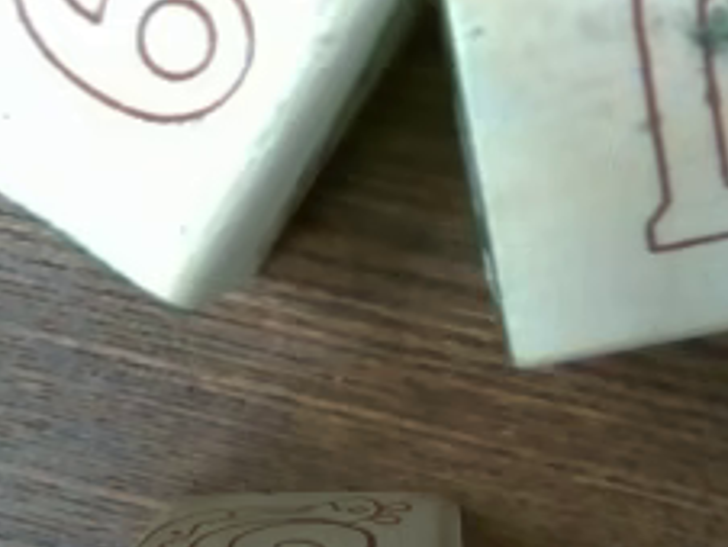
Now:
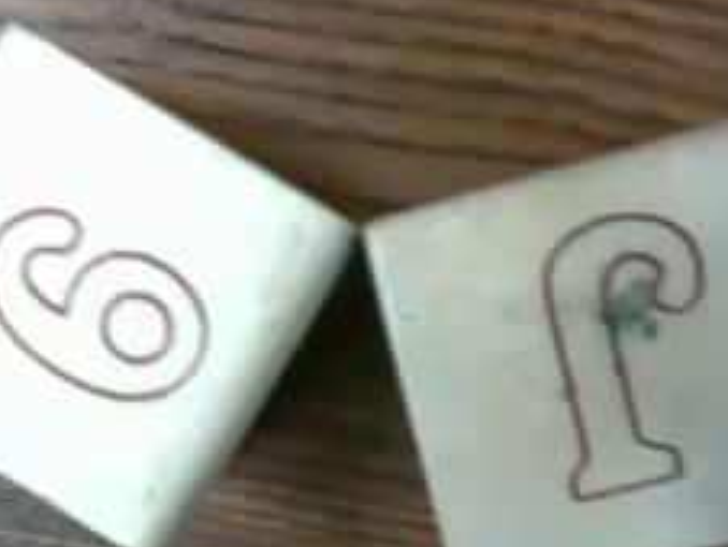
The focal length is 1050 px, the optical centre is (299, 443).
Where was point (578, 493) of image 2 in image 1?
[654, 243]
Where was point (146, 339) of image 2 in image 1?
[186, 52]
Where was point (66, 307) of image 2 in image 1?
[99, 13]
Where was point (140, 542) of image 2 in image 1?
[171, 288]
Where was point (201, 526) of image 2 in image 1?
[232, 327]
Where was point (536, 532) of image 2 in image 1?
[603, 285]
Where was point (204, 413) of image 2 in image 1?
[246, 140]
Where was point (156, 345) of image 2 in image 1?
[197, 60]
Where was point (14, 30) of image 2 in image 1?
out of view
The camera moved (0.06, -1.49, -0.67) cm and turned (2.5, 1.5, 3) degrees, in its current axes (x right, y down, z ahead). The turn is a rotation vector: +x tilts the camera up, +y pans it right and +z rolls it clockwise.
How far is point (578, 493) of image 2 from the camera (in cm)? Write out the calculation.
Same point in image 1: (654, 243)
Lens distortion: small
Corrected for the turn = (654, 243) rotated by (-2.5, -1.5, -3) degrees = (612, 274)
Disparity in y = 274 - 493 = -219 px
Pixels from centre = 274 - 443 = -169 px
Depth = (focal length · move down - pixels from centre · move ahead) / disparity = (1050 · (-1.49) - (-169) · (-0.67)) / (-219) = (-1564.5 - 113.23) / (-219) = -1677.73 / (-219) = 7.7 cm
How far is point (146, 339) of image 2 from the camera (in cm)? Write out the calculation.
Same point in image 1: (186, 52)
Lens distortion: small
Corrected for the turn = (186, 52) rotated by (-2.5, -1.5, -3) degrees = (141, 109)
Disparity in y = 109 - 339 = -230 px
Pixels from centre = 109 - 443 = -334 px
Depth = (focal length · move down - pixels from centre · move ahead) / disparity = (1050 · (-1.49) - (-334) · (-0.67)) / (-230) = (-1564.5 - 223.78) / (-230) = -1788.28 / (-230) = 7.8 cm
